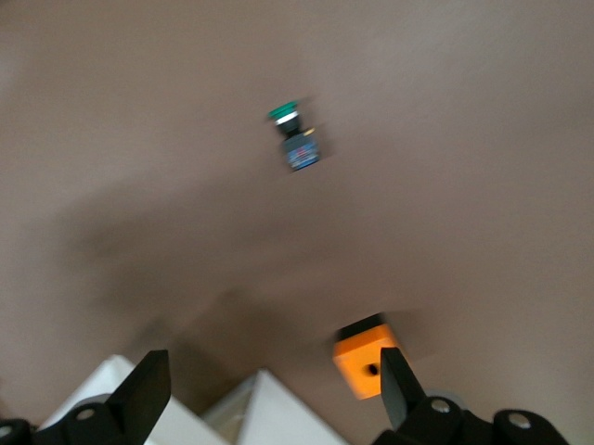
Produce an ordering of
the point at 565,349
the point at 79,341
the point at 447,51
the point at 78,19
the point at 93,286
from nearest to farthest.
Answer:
1. the point at 447,51
2. the point at 78,19
3. the point at 565,349
4. the point at 93,286
5. the point at 79,341

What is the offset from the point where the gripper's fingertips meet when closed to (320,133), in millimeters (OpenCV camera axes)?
(38, -174, 289)

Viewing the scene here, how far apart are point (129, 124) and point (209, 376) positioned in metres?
0.41

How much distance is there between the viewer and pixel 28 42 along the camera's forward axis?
0.46m

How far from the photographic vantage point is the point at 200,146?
47.7cm

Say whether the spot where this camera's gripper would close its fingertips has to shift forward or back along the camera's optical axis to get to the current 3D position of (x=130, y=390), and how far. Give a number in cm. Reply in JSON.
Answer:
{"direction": "back", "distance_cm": 4.7}

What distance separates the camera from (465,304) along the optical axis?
500 mm

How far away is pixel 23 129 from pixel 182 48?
0.869 feet

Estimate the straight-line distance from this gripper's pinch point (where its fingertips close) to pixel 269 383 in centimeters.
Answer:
44.0

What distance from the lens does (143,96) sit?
1.530 ft

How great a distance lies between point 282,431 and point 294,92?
1.513 feet

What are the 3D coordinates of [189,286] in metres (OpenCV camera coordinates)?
(-0.167, 0.095, 0.547)

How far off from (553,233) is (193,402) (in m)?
0.61

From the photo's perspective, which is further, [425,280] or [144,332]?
[144,332]

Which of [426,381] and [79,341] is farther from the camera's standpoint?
[79,341]

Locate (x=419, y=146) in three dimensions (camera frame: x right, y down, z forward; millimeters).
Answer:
(148, -95, 442)

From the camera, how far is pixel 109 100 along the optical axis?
47.4cm

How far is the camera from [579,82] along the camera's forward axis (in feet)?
1.31

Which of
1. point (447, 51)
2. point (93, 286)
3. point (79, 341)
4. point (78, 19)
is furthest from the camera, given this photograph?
point (79, 341)

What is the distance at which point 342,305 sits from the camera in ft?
1.72

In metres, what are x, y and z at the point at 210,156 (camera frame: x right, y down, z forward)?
(-0.119, -0.091, 0.480)

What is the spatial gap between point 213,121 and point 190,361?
15.30 inches

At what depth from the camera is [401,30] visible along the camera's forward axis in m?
0.41

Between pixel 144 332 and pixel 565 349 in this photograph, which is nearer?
pixel 565 349

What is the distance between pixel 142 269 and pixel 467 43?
530 mm

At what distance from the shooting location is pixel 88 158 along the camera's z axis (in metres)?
0.50

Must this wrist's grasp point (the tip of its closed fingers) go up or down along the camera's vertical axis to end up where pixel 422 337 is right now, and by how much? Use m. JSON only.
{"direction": "down", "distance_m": 0.108}
